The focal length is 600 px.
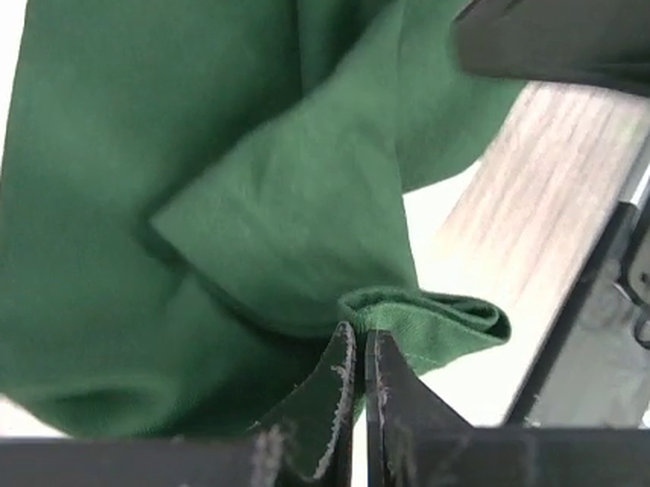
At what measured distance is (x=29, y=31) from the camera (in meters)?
0.158

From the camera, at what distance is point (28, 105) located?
15.8cm

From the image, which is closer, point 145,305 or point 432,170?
point 145,305

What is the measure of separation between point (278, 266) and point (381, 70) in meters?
0.067

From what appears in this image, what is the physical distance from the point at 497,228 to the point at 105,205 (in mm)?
171

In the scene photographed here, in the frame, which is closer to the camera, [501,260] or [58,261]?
[58,261]

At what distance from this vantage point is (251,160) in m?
0.166

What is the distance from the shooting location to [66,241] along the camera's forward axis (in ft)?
0.526

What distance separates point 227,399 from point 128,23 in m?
0.110

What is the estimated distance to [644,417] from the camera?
35.7 centimetres

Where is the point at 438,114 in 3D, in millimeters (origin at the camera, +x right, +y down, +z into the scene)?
(43, -49, 226)

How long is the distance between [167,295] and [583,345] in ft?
0.777

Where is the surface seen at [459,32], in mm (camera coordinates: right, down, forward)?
(27, -43, 120)

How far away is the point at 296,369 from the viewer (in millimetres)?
187

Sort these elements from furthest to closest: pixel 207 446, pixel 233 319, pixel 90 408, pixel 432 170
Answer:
1. pixel 432 170
2. pixel 233 319
3. pixel 90 408
4. pixel 207 446

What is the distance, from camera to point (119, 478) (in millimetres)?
33

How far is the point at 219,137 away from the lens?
184mm

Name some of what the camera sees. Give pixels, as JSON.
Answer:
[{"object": "green sleeve", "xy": [225, 167]}]
